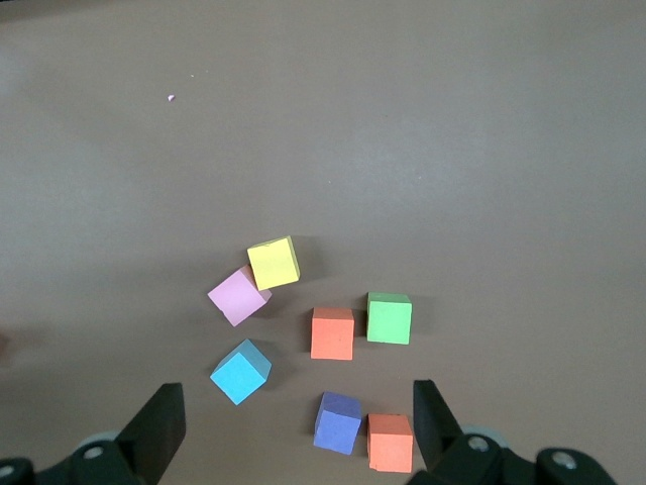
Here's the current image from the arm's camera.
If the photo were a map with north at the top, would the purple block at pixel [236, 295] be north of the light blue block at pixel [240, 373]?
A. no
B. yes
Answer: B. yes
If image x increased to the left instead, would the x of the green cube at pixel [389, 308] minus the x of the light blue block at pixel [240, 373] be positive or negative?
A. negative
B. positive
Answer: A. negative
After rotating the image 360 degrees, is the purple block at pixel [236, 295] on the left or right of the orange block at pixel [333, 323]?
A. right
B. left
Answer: B. left
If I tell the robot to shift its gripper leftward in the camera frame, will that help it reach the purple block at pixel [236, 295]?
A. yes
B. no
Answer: A. yes
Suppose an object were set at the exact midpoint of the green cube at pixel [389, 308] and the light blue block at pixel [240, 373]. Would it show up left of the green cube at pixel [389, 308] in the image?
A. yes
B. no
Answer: A. yes
